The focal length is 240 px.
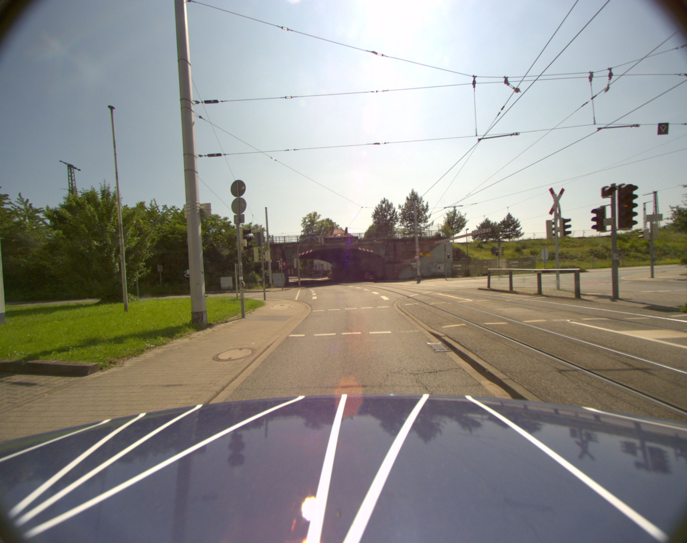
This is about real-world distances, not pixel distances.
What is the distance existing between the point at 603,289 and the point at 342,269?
40.3 meters

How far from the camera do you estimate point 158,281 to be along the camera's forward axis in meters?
24.9

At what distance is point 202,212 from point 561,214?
568 inches

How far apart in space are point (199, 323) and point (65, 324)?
4.07m

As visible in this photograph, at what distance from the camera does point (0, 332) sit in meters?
6.39

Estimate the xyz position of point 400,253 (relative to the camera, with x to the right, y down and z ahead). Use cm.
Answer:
(790, -298, 3425)

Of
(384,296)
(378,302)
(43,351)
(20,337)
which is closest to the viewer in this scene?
(43,351)

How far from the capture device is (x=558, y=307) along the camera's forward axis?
319 inches

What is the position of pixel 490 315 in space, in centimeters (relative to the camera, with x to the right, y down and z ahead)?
(454, 127, 749)

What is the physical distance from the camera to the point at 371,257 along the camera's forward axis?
37.8 m

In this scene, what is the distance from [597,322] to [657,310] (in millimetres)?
2372

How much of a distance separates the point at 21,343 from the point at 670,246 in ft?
235

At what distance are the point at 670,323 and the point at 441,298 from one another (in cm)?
679

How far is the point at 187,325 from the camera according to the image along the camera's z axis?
7.17m

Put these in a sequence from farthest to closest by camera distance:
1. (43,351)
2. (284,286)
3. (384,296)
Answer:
(284,286), (384,296), (43,351)

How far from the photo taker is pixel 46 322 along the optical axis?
778 centimetres

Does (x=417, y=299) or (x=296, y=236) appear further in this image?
(x=296, y=236)

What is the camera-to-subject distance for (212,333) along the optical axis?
22.1 ft

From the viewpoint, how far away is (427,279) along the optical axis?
3201 cm

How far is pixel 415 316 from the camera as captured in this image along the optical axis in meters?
8.03

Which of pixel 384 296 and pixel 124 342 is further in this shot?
pixel 384 296

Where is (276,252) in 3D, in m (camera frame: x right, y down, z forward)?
(-9.37, -3.00, 33.06)
